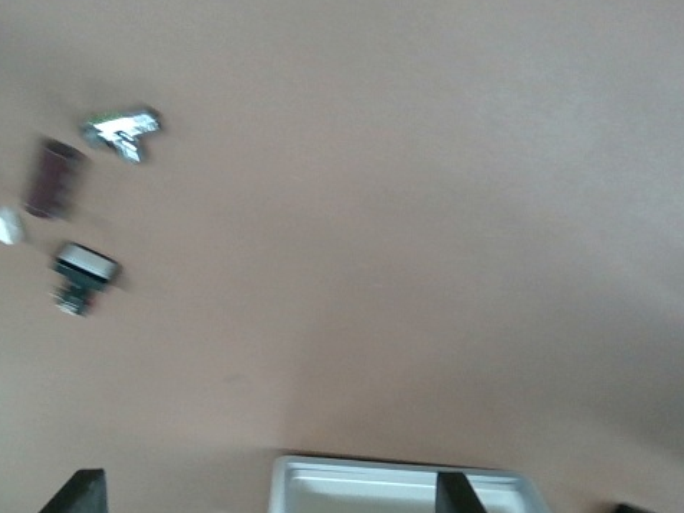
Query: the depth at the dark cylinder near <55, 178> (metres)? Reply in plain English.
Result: That's 0.447 metres.
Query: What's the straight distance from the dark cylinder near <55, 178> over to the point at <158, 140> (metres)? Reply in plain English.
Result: It comes to 0.090 metres.
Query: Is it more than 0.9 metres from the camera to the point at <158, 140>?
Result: No.
